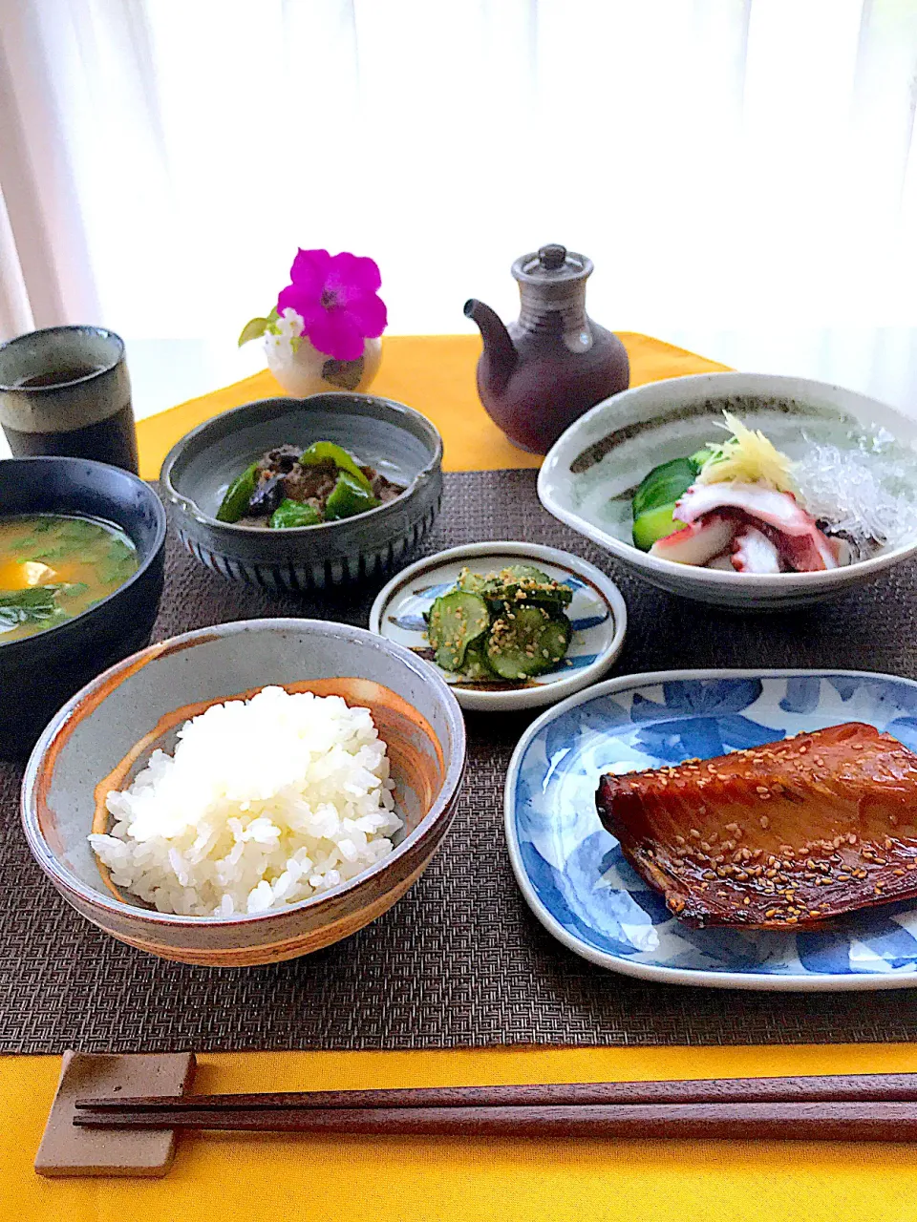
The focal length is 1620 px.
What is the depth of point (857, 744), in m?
0.49
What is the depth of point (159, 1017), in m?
0.46
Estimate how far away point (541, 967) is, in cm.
46.9
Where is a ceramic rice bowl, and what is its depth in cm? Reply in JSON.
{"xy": [199, 685], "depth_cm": 51.1}
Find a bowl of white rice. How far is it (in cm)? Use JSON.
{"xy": [245, 789], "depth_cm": 46.4}
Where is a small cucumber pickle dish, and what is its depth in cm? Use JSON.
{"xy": [506, 621], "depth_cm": 55.9}
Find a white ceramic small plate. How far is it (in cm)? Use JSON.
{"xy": [582, 610], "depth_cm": 58.3}
